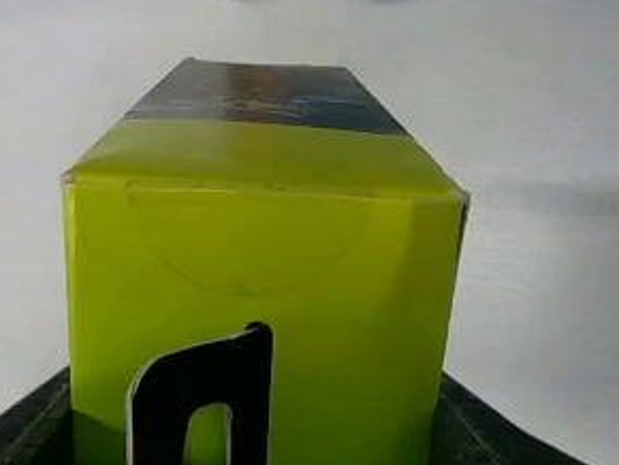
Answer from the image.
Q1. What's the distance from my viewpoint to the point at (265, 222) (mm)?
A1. Approximately 109 millimeters

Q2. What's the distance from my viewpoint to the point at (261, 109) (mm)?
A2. Approximately 169 millimeters

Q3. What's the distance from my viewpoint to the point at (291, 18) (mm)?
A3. Approximately 535 millimeters

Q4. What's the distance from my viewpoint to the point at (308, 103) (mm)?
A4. Approximately 180 millimeters

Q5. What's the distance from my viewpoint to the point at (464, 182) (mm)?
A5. Approximately 462 millimeters

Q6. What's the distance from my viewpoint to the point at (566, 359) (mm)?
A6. Approximately 422 millimeters

